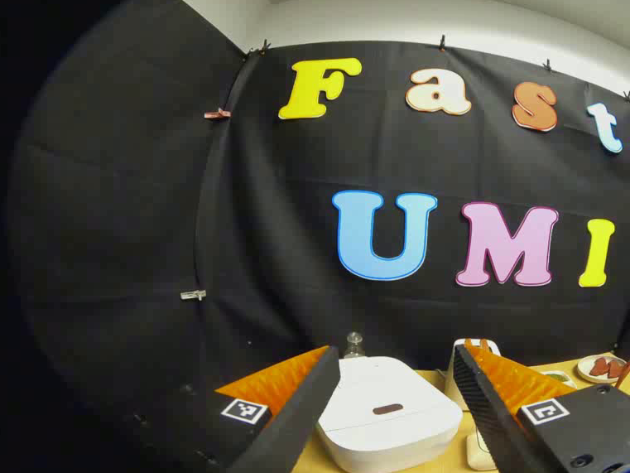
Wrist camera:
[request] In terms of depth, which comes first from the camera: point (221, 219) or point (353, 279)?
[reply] Point (353, 279)
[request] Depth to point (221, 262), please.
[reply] 952 mm
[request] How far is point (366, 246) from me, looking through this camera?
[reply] 809 mm
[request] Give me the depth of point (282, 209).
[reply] 884 mm
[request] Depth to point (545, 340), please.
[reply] 617 mm
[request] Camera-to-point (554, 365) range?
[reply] 525 mm
